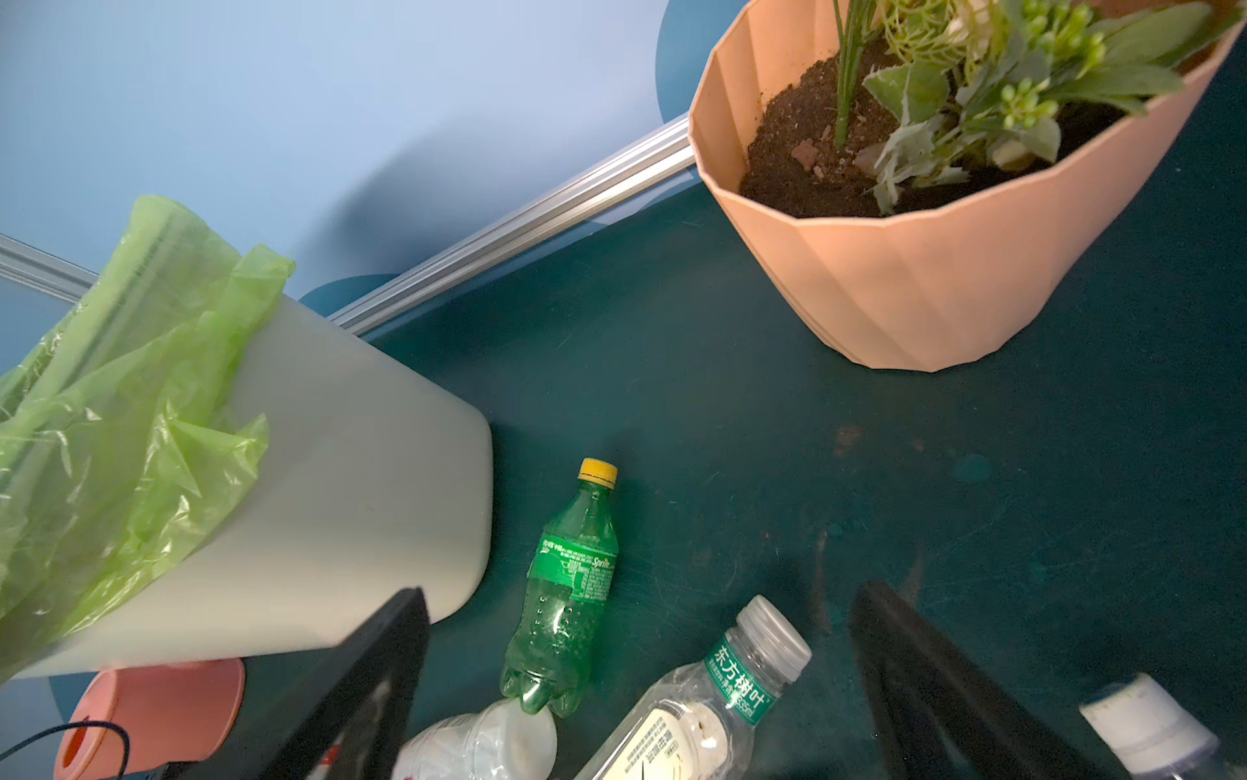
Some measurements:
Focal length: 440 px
If the robot grabbed the white cap located at (764, 624) when it meant to grab the green Sprite bottle located at (573, 561), did it err to the left or right?
a. left b. right
=> b
If this photo were flipped left-to-right, would the green Sprite bottle located at (573, 561) appear to the right or left of the white cap located at (764, 624)?
a. right b. left
=> a
